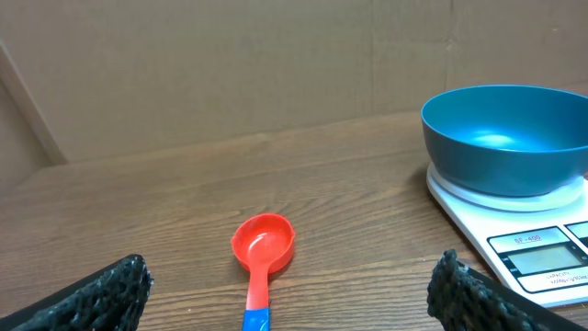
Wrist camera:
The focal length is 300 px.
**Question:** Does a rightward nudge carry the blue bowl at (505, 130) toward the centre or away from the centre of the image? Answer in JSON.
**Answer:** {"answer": "away from the centre"}

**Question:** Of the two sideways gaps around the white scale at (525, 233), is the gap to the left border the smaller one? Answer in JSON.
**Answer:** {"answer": "no"}

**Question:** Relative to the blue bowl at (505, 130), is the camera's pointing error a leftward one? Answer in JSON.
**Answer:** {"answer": "yes"}

